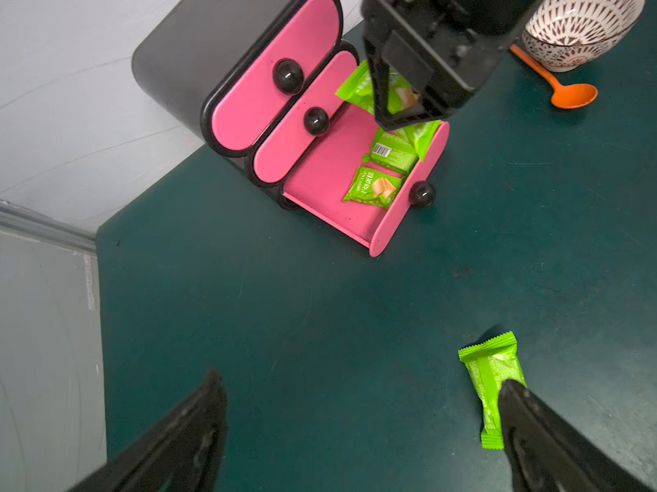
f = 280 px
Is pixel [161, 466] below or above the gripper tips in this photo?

In the photo, pixel [161, 466] is below the gripper tips.

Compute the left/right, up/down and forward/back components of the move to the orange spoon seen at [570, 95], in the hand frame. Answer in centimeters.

24.1 cm to the right, 8.3 cm up and 29.5 cm forward in the hand's frame.

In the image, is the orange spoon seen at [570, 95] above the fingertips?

Yes.

